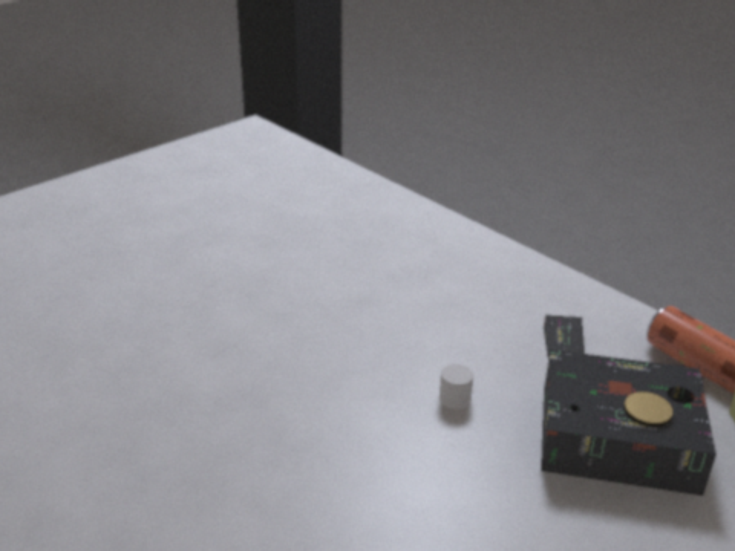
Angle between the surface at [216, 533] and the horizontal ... 0°
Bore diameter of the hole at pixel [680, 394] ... 2.8 centimetres
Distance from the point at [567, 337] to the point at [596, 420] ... 20.6 centimetres
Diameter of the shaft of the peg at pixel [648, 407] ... 4.6 centimetres
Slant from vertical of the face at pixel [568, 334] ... 72°
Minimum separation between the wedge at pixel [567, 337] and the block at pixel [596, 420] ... 5.7 centimetres
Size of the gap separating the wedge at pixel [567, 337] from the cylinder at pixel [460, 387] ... 12.2 centimetres
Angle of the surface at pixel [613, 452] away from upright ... 0°
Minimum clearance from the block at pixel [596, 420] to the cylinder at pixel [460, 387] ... 7.9 centimetres
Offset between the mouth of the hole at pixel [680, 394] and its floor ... 1.6 centimetres
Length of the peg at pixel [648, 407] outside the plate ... 0.7 centimetres
